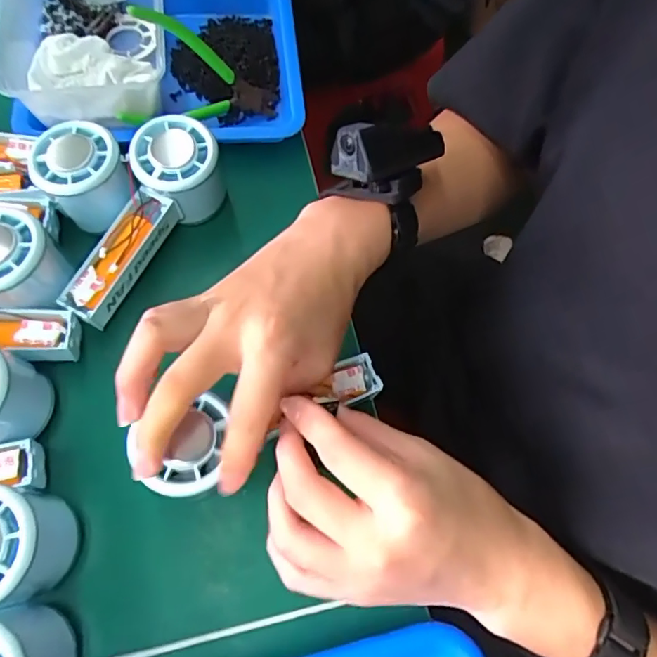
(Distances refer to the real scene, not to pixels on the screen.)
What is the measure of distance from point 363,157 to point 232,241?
167mm

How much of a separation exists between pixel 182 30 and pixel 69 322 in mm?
226

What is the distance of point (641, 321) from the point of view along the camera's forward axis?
0.233m

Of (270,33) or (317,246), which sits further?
(270,33)

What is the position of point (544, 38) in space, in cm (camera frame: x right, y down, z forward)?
(12.3, -16.5, 30.1)

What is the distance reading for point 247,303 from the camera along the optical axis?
0.871 ft

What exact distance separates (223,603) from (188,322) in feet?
0.563

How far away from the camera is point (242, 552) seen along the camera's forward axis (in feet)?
1.053

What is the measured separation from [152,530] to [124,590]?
3.5 centimetres

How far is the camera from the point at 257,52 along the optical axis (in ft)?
1.484

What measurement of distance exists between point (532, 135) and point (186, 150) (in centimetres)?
22.8

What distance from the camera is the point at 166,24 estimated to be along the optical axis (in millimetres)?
372

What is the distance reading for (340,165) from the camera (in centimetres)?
30.1

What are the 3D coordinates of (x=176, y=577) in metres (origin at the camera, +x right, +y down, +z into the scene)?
(-0.091, 0.147, 0.314)

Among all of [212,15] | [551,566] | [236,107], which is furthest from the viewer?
[212,15]

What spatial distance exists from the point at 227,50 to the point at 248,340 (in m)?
0.316

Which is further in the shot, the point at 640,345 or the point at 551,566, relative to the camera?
the point at 551,566

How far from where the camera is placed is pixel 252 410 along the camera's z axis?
259 mm

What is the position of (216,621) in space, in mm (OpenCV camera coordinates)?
(-65, 169, 307)

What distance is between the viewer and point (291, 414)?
27.5 cm

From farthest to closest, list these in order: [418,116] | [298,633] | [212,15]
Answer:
[418,116] > [212,15] > [298,633]

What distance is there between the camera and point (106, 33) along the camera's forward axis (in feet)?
1.480

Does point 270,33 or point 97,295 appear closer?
point 97,295
